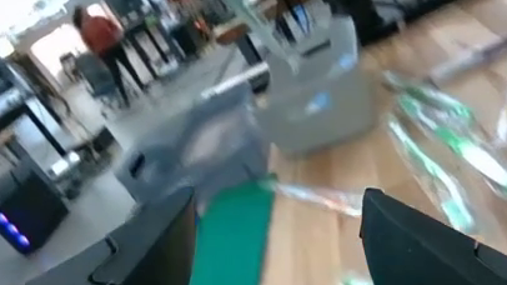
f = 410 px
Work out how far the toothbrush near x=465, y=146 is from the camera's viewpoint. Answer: Approximately 13.9 inches.
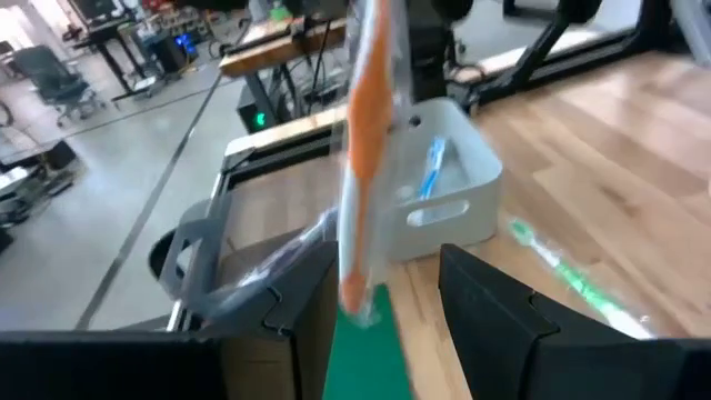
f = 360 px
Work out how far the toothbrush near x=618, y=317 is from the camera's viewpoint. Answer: Approximately 11.1 inches.
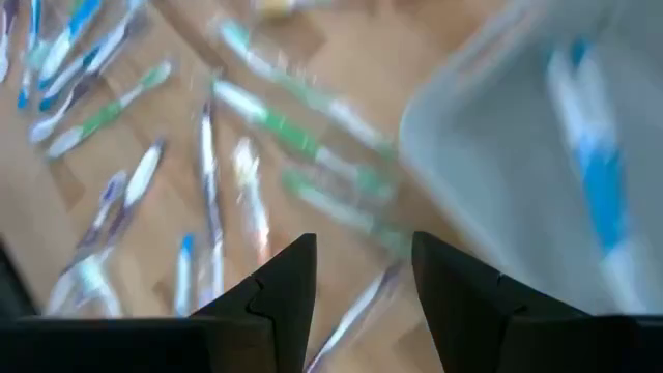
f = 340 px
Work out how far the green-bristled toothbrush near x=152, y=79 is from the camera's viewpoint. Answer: Approximately 12.1 inches.
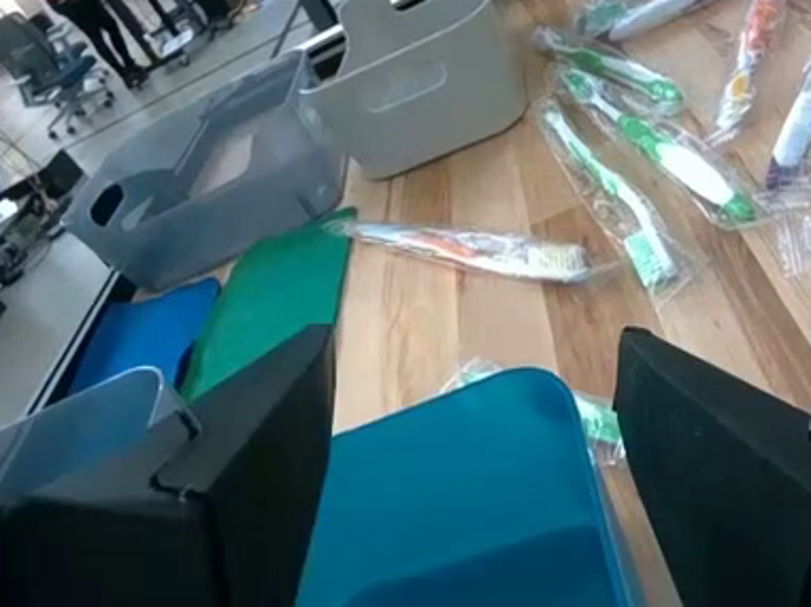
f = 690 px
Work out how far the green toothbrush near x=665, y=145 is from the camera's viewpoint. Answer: Approximately 14.1 inches.
